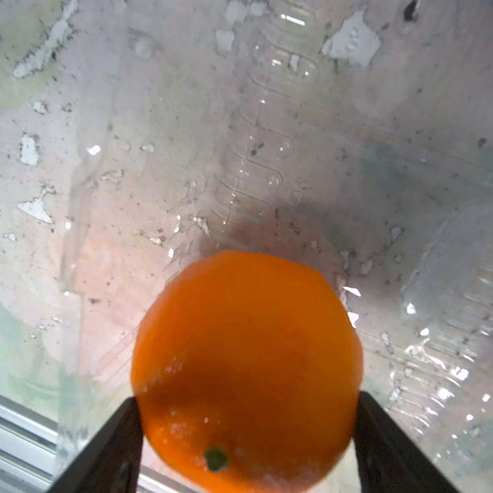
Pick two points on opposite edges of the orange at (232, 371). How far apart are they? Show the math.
Actual span ~ 7.0 cm
Edges: (131, 371), (363, 371)
Span in the image = 363 - 131 = 232 px
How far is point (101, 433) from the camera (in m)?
0.077
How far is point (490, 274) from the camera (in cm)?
11.3
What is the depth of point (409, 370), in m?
0.131
